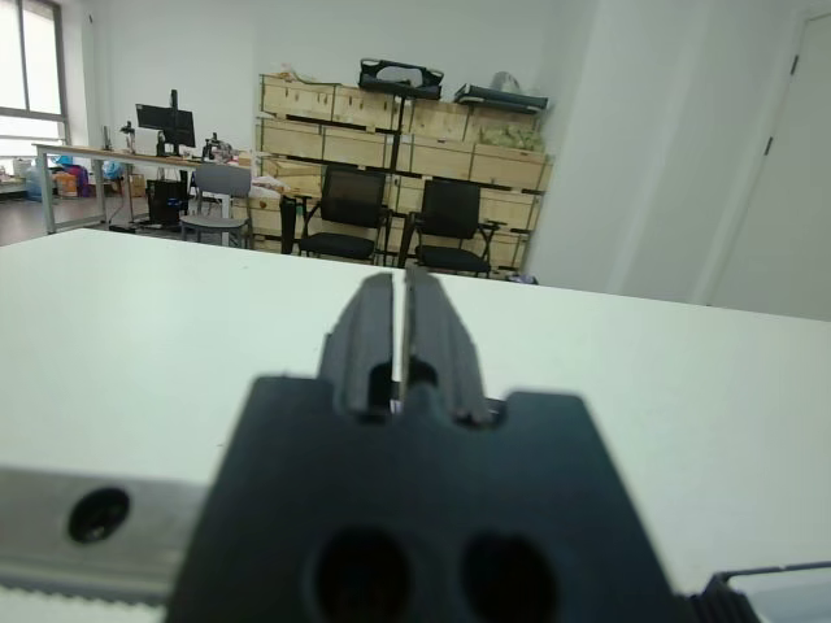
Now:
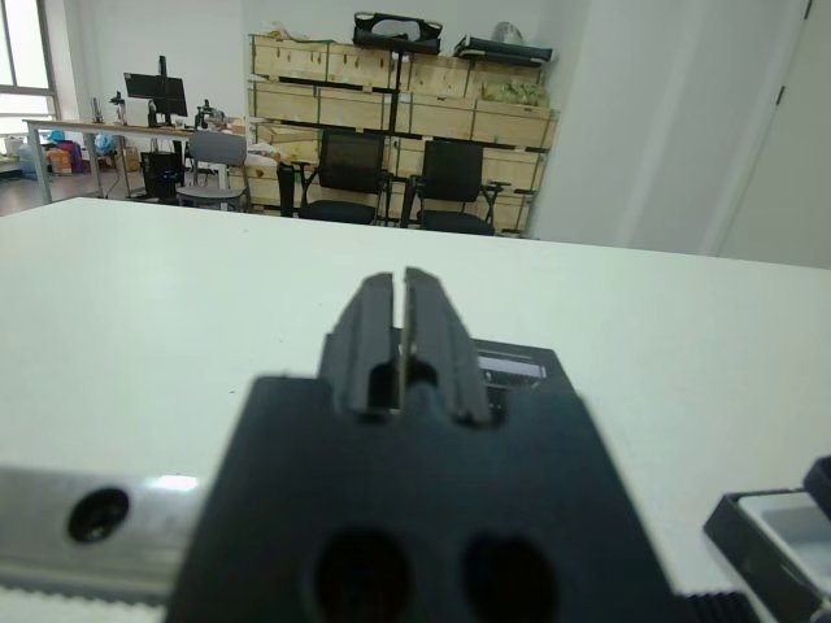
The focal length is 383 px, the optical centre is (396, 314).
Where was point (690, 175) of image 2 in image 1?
[680, 220]
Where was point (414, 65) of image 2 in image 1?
[416, 109]
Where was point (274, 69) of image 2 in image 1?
[282, 107]
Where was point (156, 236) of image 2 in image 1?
[157, 270]
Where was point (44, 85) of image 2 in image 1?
[57, 111]
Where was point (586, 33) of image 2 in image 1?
[580, 85]
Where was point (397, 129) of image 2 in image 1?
[398, 167]
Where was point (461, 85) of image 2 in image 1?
[460, 128]
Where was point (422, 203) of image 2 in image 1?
[421, 238]
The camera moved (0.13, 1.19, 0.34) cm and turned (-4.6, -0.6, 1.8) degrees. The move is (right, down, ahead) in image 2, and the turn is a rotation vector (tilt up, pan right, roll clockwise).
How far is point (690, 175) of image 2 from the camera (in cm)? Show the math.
In image 1: (680, 220)
Lens distortion: small
Without the rotation = (680, 220) rotated by (4.6, 0.6, -1.8) degrees = (690, 176)
Parallax in y = 176 - 175 = 1 px, too small to triangulate
Estimated depth ≈ 223.9 cm
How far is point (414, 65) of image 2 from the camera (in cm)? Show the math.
In image 1: (416, 109)
Lens distortion: small
Without the rotation = (416, 109) rotated by (4.6, 0.6, -1.8) degrees = (414, 67)
Parallax in y = 67 - 65 = 2 px, too small to triangulate
Estimated depth ≈ 271.7 cm
